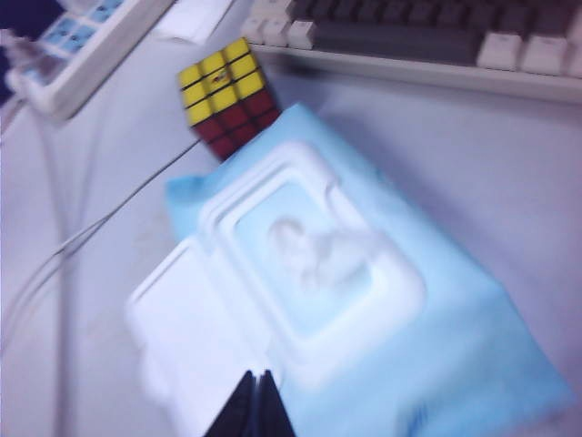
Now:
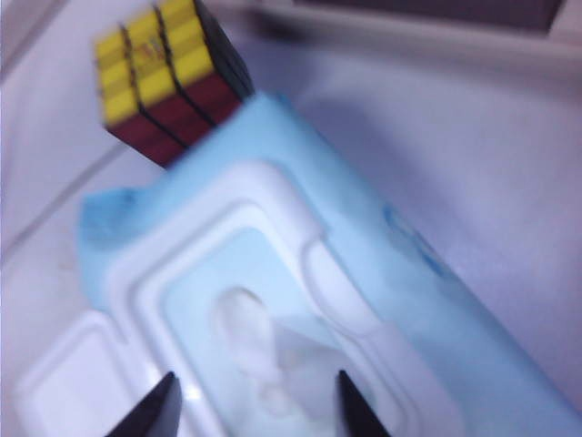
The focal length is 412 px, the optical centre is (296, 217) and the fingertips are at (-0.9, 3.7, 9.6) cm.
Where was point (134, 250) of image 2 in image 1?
[215, 199]
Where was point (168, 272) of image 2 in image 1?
[239, 210]
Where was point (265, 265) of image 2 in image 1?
[302, 202]
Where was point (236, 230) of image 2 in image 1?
[283, 183]
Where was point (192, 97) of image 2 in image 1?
[248, 106]
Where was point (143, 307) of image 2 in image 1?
[223, 232]
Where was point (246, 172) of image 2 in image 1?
[288, 148]
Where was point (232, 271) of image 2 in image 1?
[280, 208]
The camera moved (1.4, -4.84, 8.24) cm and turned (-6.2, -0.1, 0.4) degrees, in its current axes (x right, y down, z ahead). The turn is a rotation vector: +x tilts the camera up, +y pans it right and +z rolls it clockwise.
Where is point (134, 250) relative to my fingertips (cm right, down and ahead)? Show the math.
Same point in image 1: (215, 199)
Lens distortion: small
Without the rotation = (215, 199) rotated by (6.2, 0.1, -0.4) degrees = (215, 155)
Parallax in y = 155 − 250 = -95 px
Pixels from centre = 155 − 217 = -62 px
Depth = (focal length × move down − pixels from centre × move ahead) ÷ parallax = (412 × (-4.84) − (-62) × 8.24) ÷ (-95) = (-1994.08 − (-510.88)) ÷ (-95) = -1483.2 ÷ (-95) = 15.6 cm
Right of the camera = (x − centre x) × depth ÷ focal length = (134 − 296) × 15.6 ÷ 412 = -6.1 cm
Down from the camera = (y − centre y) × depth ÷ focal length = (250 − 217) × 15.6 ÷ 412 = 1.2 cm
From the fingertips = (right, down, depth) − fingertips = (-6.1, 1.2, 15.6) − (-0.9, 3.7, 9.6) = (-5.2, -2.5, 6.0) cm
Would closing now pinch that exact spot? no
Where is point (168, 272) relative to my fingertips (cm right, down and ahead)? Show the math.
Same point in image 1: (239, 210)
Lens distortion: small
Without the rotation = (239, 210) rotated by (6.2, 0.1, -0.4) degrees = (239, 166)
Parallax in y = 166 − 272 = -106 px
Pixels from centre = 166 − 217 = -51 px
Depth = (focal length × move down − pixels from centre × move ahead) ÷ parallax = (412 × (-4.84) − (-51) × 8.24) ÷ (-106) = (-1994.08 − (-420.24)) ÷ (-106) = -1573.84 ÷ (-106) = 14.8 cm
Right of the camera = (x − centre x) × depth ÷ focal length = (168 − 296) × 14.8 ÷ 412 = -4.6 cm
Down from the camera = (y − centre y) × depth ÷ focal length = (272 − 217) × 14.8 ÷ 412 = 2.0 cm
From the fingertips = (right, down, depth) − fingertips = (-4.6, 2.0, 14.8) − (-0.9, 3.7, 9.6) = (-3.7, -1.7, 5.2) cm
Would closing now pinch that exact spot? no
